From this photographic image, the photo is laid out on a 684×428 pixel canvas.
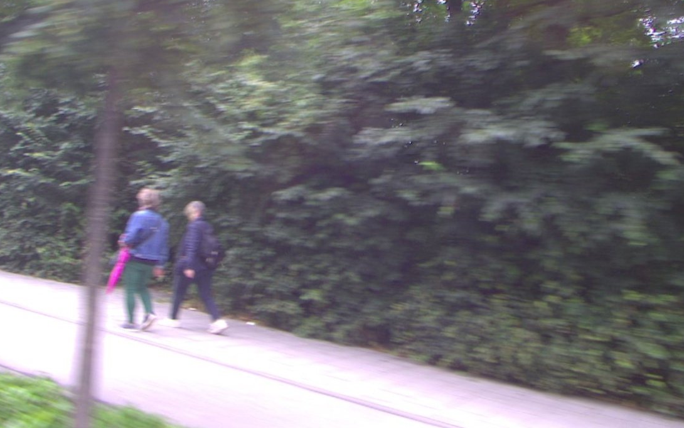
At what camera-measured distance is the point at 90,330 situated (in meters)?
7.10

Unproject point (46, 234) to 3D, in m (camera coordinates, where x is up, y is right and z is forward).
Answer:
(-0.40, -5.92, 12.52)

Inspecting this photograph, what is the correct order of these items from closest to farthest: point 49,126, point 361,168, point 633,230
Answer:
point 633,230, point 361,168, point 49,126

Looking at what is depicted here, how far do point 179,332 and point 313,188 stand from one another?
256 cm

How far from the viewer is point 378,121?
8.02 metres

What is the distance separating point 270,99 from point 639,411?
20.1ft

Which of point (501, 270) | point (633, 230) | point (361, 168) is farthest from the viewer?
point (361, 168)

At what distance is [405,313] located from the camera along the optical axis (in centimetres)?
804

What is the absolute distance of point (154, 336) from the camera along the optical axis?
277 inches

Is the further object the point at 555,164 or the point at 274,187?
the point at 274,187

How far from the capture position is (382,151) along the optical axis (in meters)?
7.76

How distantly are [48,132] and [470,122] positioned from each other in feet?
29.9

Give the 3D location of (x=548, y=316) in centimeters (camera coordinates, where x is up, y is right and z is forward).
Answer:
(-110, 230, 679)

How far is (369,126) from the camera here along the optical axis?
747 centimetres

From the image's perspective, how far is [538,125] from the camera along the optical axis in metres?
6.40

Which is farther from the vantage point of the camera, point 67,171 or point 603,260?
point 67,171

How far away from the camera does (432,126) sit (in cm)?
716

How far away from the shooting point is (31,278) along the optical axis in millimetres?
11608

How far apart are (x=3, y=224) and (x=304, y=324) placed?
26.4ft

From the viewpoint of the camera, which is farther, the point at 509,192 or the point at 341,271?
the point at 341,271

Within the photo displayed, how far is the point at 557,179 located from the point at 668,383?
9.05 feet

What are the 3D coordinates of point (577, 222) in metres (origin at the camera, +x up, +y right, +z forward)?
(-0.09, 2.46, 6.43)

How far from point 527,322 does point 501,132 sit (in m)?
2.27
